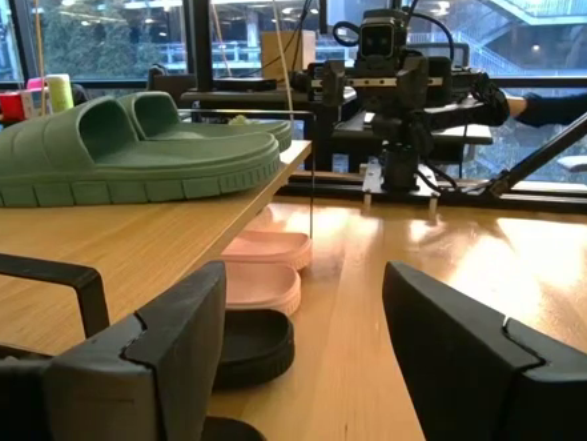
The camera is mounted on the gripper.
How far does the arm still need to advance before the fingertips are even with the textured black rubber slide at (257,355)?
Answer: about 0.185 m
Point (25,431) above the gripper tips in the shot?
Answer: no
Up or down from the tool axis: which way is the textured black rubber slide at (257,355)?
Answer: down
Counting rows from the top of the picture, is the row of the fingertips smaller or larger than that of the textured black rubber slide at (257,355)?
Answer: smaller
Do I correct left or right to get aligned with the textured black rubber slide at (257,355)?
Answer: left
